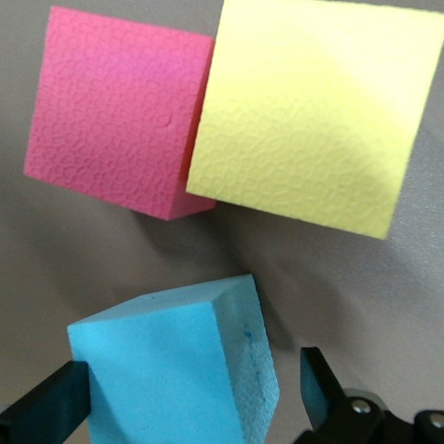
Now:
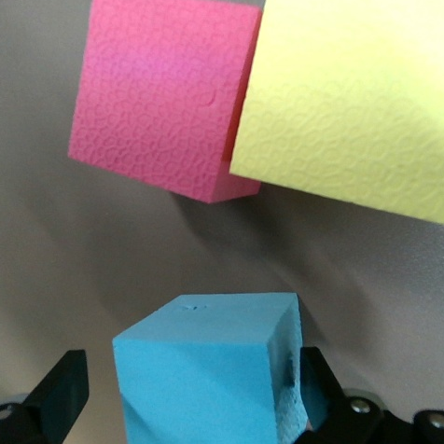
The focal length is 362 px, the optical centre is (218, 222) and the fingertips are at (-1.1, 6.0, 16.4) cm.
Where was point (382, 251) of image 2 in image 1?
[331, 260]
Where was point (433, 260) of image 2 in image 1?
[375, 268]
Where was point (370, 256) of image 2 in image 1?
[320, 266]
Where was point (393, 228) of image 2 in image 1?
[339, 240]
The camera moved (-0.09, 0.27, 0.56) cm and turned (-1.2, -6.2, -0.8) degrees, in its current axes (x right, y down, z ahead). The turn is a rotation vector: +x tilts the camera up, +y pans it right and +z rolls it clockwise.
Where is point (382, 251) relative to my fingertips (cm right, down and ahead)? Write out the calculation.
In image 1: (331, 260)
Lens distortion: small
With the camera's turn undone = (331, 260) rotated by (1.2, 6.2, 0.8) degrees = (375, 256)
Shift in x = 375 − 382 = -7 px, too small to triangulate
Depth ≈ 15.2 cm
Right of the camera = (x − centre x) × depth ÷ focal length = (382 − 218) × 15.2 ÷ 362 = 6.9 cm
Down from the camera = (y − centre y) × depth ÷ focal length = (251 − 222) × 15.2 ÷ 362 = 1.2 cm
From the fingertips = (right, down, depth) − fingertips = (6.9, 1.2, 15.2) − (-1.1, 6.0, 16.4) = (8.0, -4.8, -1.2) cm
Between the fingers? no
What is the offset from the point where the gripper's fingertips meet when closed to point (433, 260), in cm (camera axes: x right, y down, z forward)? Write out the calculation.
In image 1: (375, 268)
Lens distortion: small
With the camera's turn undone = (375, 268) rotated by (1.2, 6.2, 0.8) degrees = (423, 265)
Shift in x = 423 − 433 = -10 px
Pixels from centre = 423 − 218 = 205 px
Depth = (focal length × move right − pixels from centre × move ahead) ÷ shift = (362 × (-0.09) − 205 × 0.56) ÷ (-10) = (-32.58 − 114.8) ÷ (-10) = -147.38 ÷ (-10) = 14.7 cm
Right of the camera = (x − centre x) × depth ÷ focal length = (433 − 218) × 14.7 ÷ 362 = 8.7 cm
Down from the camera = (y − centre y) × depth ÷ focal length = (260 − 222) × 14.7 ÷ 362 = 1.5 cm
From the fingertips = (right, down, depth) − fingertips = (8.7, 1.5, 14.7) − (-1.1, 6.0, 16.4) = (9.8, -4.5, -1.7) cm
Between the fingers? no
